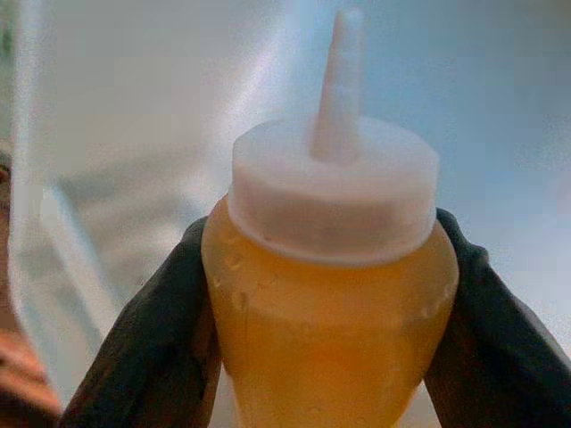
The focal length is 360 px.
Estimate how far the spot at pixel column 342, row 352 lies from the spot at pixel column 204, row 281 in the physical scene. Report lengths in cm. Best guess: 2.6 cm.
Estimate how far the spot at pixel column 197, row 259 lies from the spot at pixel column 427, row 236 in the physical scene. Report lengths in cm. Best guess: 4.2 cm.
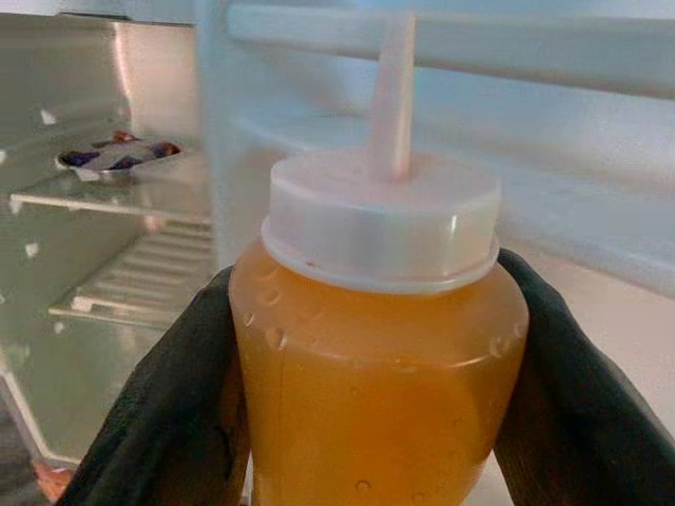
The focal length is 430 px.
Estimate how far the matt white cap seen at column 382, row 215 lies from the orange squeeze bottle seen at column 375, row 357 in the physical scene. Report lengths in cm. Best guess: 1.8 cm.
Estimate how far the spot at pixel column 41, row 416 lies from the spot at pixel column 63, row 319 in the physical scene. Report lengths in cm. Best guess: 13.9 cm.
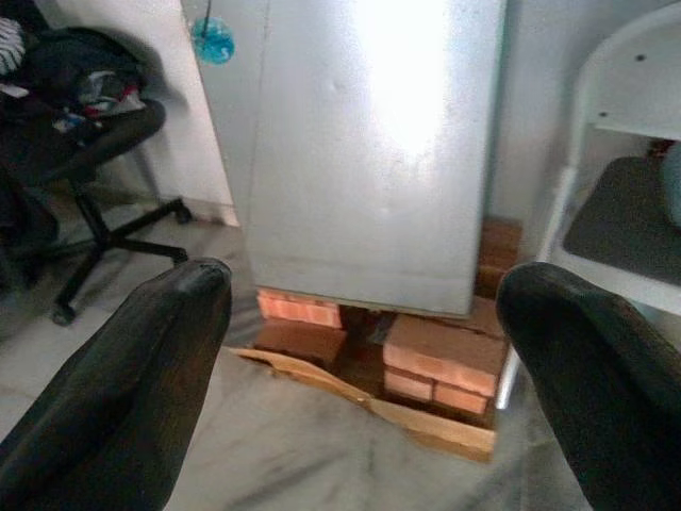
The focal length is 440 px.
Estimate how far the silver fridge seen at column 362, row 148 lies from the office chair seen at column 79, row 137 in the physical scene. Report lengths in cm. Best guess: 74.6 cm.
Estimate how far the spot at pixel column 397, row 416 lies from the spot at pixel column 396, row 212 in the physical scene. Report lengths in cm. Best guess: 42.3 cm.
